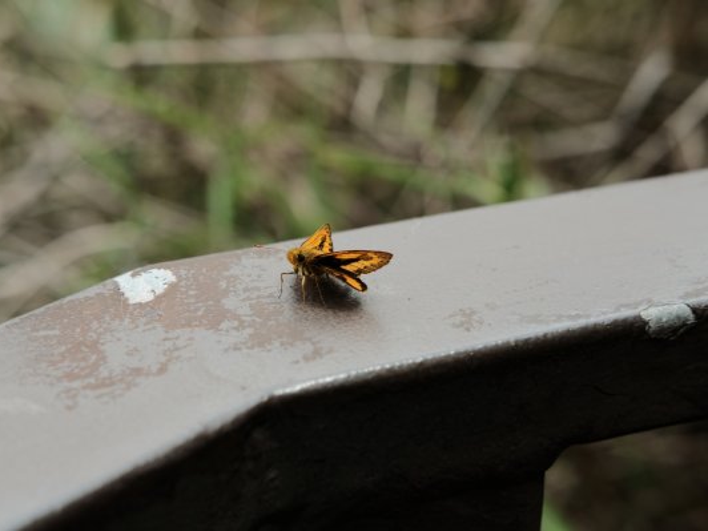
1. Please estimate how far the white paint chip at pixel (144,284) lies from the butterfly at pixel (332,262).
0.028 m
